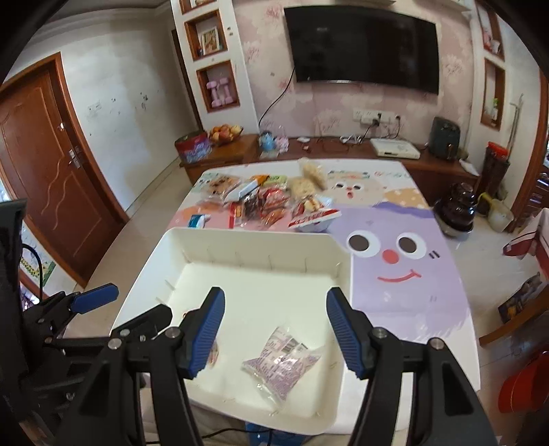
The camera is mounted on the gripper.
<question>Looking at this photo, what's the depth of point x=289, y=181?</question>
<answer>Around 503 millimeters.</answer>
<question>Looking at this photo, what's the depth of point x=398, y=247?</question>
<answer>Around 348 millimeters.</answer>
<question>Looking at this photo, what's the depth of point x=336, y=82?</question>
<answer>Around 1123 millimeters.</answer>
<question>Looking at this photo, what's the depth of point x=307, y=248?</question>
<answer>Around 305 millimeters.</answer>
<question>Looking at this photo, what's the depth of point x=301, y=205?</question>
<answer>Around 382 millimeters.</answer>
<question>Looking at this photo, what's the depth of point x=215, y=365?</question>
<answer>Around 255 millimeters.</answer>
